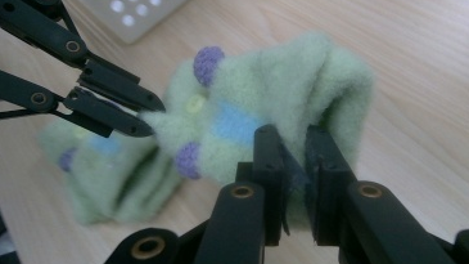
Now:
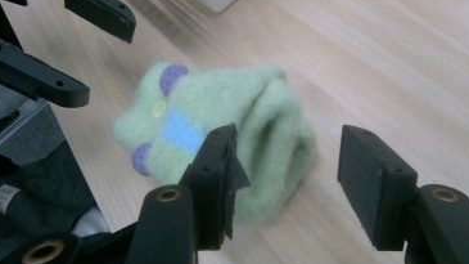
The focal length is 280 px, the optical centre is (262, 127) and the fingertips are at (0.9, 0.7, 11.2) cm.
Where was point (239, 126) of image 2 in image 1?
[97, 151]
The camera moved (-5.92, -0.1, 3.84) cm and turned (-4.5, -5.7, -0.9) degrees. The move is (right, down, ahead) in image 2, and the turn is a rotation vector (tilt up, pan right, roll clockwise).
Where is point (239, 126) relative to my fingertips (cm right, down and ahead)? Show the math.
Same point in image 1: (97, 151)
Lens distortion: small
Without the rotation = (97, 151) rotated by (4.5, 5.7, 0.9) degrees = (133, 126)
Parallax in x = 133 - 239 = -106 px
Pixels from centre = 133 - 262 = -129 px
Depth = (focal length · move right - pixels from centre · move ahead) / parallax = (280 · (-5.92) - (-129) · 3.84) / (-106) = (-1657.6 - (-495.36)) / (-106) = -1162.24 / (-106) = 11.0 cm
Right of the camera = (x - centre x) · depth / focal length = (239 - 262) · 11.0 / 280 = -0.9 cm
Down from the camera = (y - centre y) · depth / focal length = (126 - 127) · 11.0 / 280 = 0.0 cm
Offset = (right, down, depth) - fingertips = (-0.9, 0.0, 11.0) - (0.9, 0.7, 11.2) = (-1.8, -0.7, -0.2) cm
Between the fingers? yes
